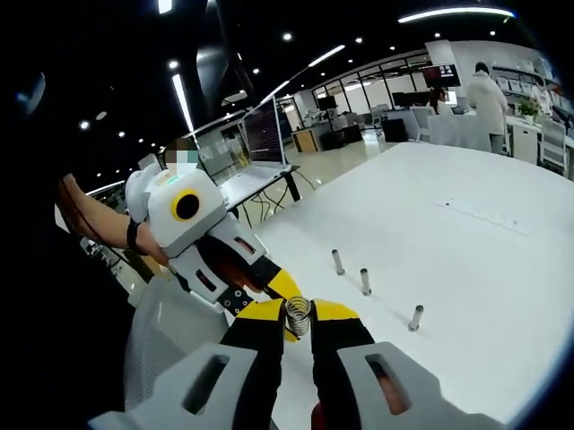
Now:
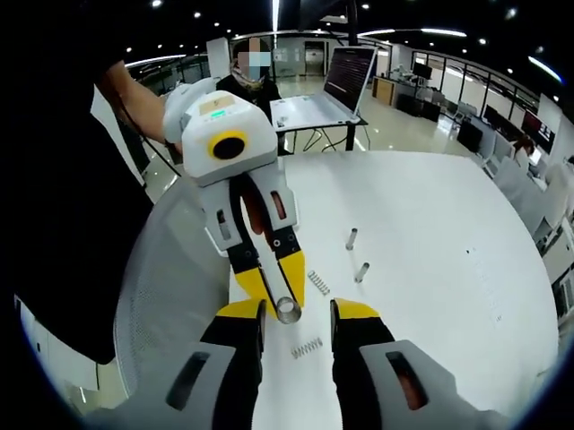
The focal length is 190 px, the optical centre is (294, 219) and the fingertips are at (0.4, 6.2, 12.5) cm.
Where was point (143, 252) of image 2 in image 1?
[138, 353]
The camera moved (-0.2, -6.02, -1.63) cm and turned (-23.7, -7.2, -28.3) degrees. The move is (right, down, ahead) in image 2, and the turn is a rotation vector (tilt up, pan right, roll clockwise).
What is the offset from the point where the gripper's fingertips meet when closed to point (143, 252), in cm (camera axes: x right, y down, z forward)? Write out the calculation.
Match in image 1: (138, 353)
Lens distortion: too large to triangulate
Depth by eye: about 23.0 cm
Right of the camera: about -24.0 cm
Down from the camera: about 5.3 cm
Offset = (right, down, depth) - fingertips = (-24.0, 5.3, 23.0) - (0.4, 6.2, 12.5) = (-24.4, -0.9, 10.5) cm
Between the fingers? no
